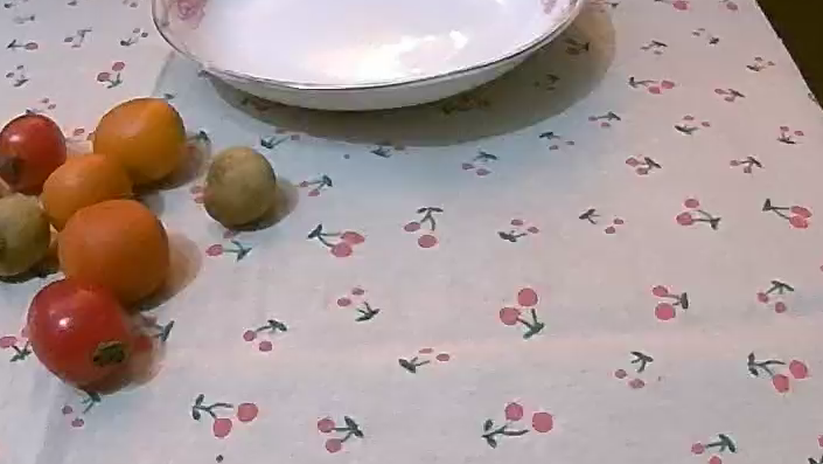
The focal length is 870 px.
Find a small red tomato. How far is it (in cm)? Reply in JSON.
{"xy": [82, 332], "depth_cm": 23.1}
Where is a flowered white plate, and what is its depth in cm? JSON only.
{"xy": [328, 0], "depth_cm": 37.8}
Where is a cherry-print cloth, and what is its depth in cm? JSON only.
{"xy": [581, 290], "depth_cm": 25.9}
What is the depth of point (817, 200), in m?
0.281
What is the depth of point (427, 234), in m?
0.280
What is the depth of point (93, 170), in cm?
27.6
